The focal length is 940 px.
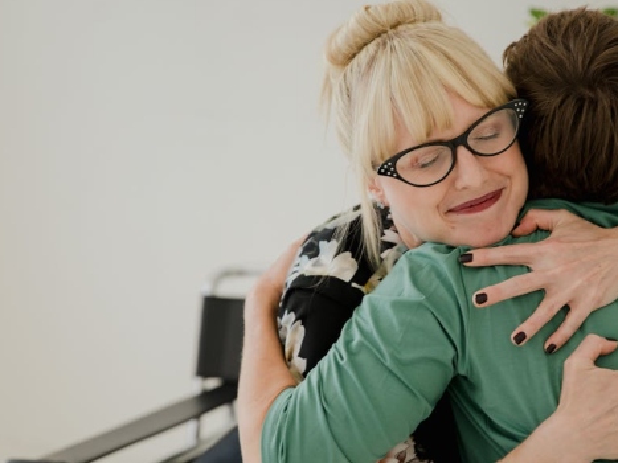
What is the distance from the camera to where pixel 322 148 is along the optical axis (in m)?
2.92

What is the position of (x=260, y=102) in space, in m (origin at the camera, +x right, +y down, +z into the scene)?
(-0.16, -0.41, 3.01)

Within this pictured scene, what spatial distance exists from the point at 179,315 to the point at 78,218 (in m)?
0.53

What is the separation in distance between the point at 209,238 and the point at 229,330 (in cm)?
88

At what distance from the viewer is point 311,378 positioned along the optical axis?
3.84ft

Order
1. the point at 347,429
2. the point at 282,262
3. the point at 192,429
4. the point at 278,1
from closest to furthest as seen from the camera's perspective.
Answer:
1. the point at 347,429
2. the point at 282,262
3. the point at 192,429
4. the point at 278,1

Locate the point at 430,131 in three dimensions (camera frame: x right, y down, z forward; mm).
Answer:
(155, -127, 1188)

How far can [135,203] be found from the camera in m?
3.33

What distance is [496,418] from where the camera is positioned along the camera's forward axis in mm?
1186

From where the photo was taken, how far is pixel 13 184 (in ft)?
11.8

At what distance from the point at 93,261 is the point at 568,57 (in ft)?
8.47

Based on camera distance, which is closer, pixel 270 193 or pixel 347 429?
pixel 347 429

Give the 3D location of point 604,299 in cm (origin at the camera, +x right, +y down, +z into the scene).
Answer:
(37, 9, 116)

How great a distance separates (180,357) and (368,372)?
232 centimetres

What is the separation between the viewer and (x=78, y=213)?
346 centimetres

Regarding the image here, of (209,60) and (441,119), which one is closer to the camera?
(441,119)

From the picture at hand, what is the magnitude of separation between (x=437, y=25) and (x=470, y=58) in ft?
0.24

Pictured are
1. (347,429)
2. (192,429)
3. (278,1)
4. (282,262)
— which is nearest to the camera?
(347,429)

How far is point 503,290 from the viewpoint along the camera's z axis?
3.72ft

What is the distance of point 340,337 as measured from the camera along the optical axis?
118 cm

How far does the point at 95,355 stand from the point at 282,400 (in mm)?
2456

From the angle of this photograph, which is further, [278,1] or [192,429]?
[278,1]

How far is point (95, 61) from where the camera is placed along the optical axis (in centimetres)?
329
